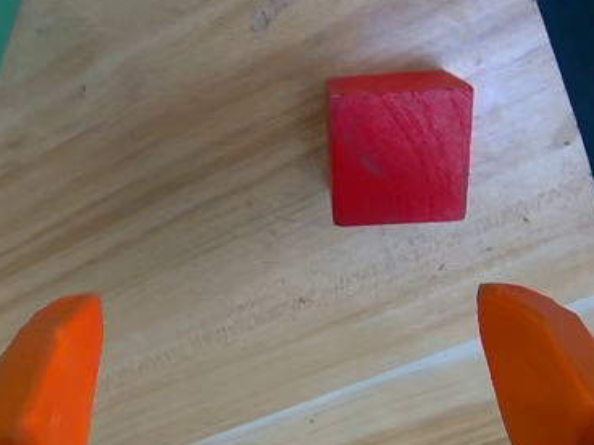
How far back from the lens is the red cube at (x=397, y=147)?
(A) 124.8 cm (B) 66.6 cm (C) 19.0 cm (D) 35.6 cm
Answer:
(C) 19.0 cm
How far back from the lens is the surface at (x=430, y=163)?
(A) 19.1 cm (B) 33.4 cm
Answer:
(A) 19.1 cm
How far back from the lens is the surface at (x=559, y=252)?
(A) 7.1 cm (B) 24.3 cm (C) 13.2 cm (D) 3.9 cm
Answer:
(B) 24.3 cm
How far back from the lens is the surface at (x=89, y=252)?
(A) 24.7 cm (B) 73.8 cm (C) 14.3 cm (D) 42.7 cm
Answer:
(A) 24.7 cm
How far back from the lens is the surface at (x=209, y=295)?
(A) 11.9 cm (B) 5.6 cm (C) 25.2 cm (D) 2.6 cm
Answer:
(C) 25.2 cm
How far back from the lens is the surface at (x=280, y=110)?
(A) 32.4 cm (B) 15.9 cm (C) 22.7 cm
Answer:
(C) 22.7 cm
